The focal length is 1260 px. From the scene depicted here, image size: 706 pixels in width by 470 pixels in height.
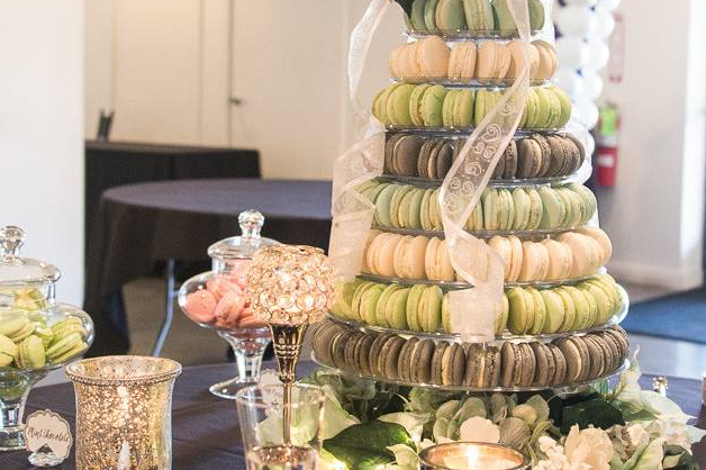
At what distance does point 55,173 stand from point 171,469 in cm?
385

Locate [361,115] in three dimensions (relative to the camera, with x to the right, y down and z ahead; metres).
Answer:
(0.01, -0.14, 1.53)

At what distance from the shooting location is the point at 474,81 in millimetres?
1409

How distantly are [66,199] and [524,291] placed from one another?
4.10 metres

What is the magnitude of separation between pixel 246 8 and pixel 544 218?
7.48m

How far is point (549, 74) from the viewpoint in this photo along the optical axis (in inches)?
56.5

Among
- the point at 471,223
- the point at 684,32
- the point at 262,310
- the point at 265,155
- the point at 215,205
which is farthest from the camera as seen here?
the point at 265,155

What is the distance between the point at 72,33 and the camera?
5.11 meters

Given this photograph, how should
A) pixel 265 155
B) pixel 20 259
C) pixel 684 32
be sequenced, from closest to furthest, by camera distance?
pixel 20 259
pixel 684 32
pixel 265 155

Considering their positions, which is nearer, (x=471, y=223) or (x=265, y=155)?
(x=471, y=223)

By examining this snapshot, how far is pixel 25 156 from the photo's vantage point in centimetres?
502

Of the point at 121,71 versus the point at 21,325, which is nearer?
the point at 21,325

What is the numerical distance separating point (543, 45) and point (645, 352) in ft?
14.0

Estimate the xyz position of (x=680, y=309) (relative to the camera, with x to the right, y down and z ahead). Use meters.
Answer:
(1.71, 0.39, 6.59)

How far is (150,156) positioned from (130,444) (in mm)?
6345

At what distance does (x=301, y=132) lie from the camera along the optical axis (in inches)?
333

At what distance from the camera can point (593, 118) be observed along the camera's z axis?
20.1ft

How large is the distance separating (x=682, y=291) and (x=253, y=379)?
18.7 ft

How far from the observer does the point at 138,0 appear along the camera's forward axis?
30.0 ft

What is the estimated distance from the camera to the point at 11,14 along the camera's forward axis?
4882 mm

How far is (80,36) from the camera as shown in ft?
16.9

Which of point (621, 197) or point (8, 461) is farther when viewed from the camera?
point (621, 197)

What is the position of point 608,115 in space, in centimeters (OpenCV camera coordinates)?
(149, -70, 737)
